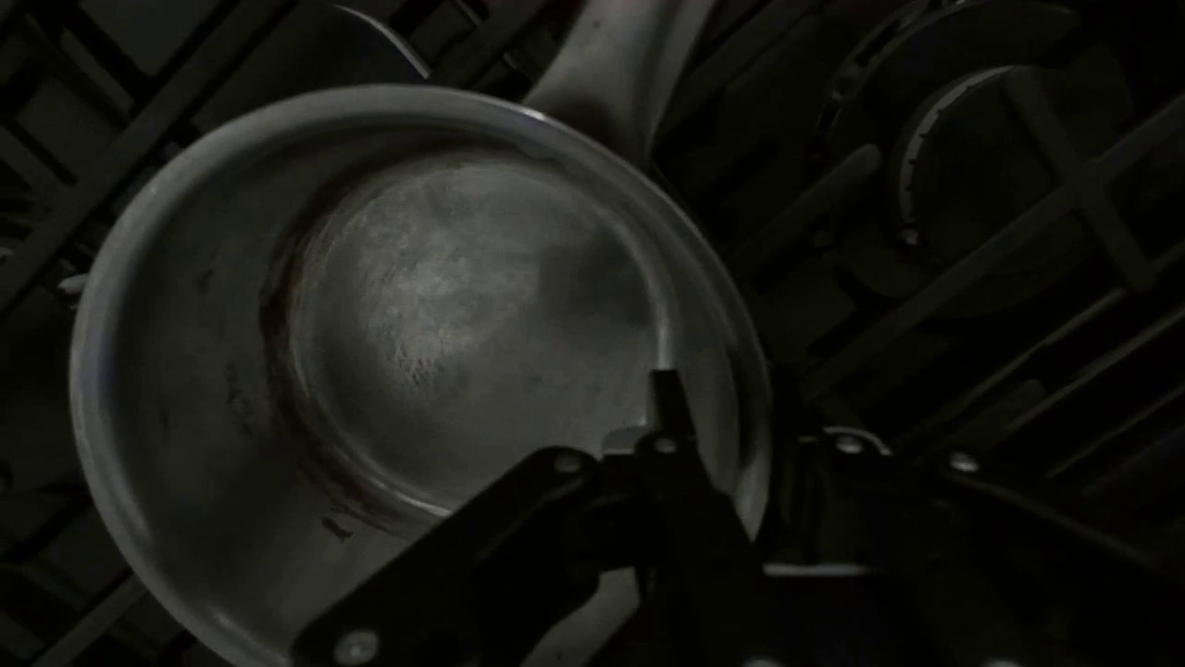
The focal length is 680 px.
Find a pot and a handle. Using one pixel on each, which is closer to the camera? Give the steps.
Pot: at (405, 279), depth ~ 20.7 cm
Handle: at (611, 77), depth ~ 17.5 cm
Depths: 17.5 < 20.7
Closer: handle
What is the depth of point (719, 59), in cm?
20.1
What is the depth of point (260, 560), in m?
0.19
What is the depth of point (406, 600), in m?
0.09
